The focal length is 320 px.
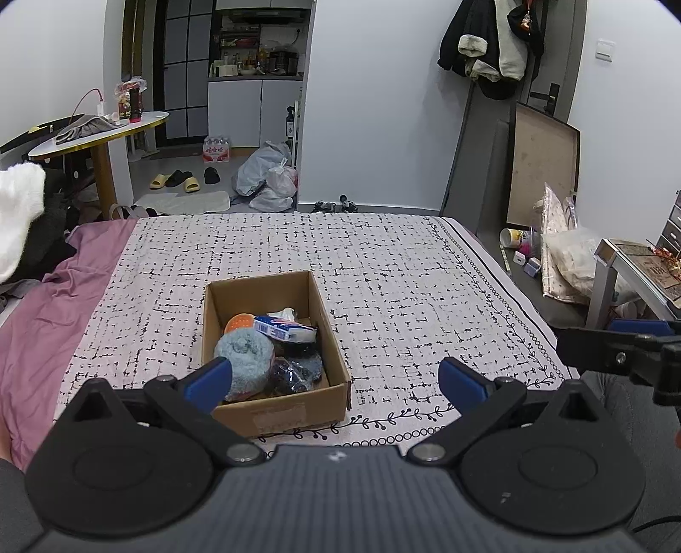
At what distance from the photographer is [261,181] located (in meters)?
1.779

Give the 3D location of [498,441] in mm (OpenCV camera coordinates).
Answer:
(36, 35, 58)

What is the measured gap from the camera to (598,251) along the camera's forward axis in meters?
0.442

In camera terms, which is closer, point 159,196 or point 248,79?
point 159,196

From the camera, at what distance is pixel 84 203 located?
4.045 feet

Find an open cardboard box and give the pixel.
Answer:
(273,396)

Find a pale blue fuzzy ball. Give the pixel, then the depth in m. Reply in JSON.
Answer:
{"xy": [244, 355], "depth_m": 0.368}

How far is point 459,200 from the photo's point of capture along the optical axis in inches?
66.84

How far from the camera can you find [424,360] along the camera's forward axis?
48.2 centimetres

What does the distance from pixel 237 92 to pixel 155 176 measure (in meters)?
0.990

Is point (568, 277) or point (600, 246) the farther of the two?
point (568, 277)

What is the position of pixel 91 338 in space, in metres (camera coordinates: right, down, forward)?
(-0.431, 0.096, 0.431)

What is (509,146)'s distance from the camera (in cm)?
81.9

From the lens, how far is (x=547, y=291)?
68.9 centimetres

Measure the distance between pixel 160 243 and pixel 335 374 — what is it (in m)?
0.559

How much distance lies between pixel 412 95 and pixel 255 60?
1.815 m

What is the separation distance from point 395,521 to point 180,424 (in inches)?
2.14

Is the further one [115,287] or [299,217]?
[299,217]

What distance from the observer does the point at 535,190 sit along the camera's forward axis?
34.00 inches

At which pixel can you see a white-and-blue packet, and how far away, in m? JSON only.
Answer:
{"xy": [283, 329], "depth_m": 0.374}

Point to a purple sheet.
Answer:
(38, 323)
